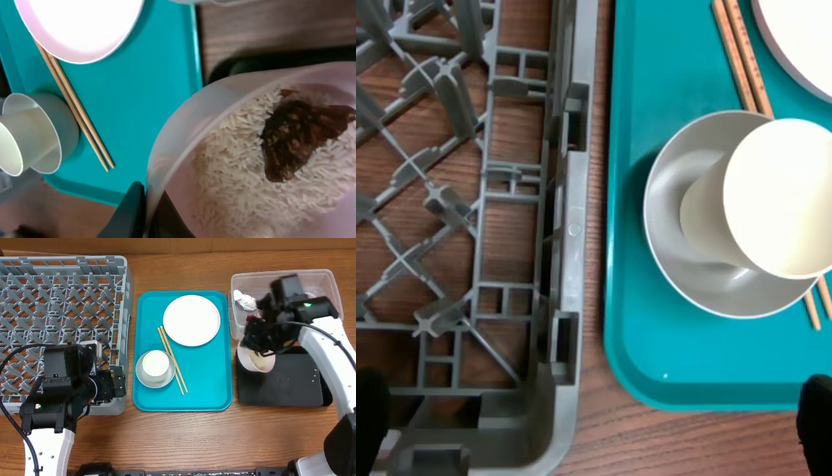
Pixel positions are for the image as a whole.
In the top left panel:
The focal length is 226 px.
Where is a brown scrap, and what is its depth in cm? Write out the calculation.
Position in the image: (304, 129)
Opposite edges: (277, 107), (315, 149)
Apparent span = √((315 - 277)² + (149 - 107)²) = 57 px
True span ≈ 3.0 cm
Depth = focal length · true span / apparent span = 226 · 3.0 / 57 = 11.9 cm
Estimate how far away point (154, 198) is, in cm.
7.4
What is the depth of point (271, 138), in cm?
12.7
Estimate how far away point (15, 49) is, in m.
0.34
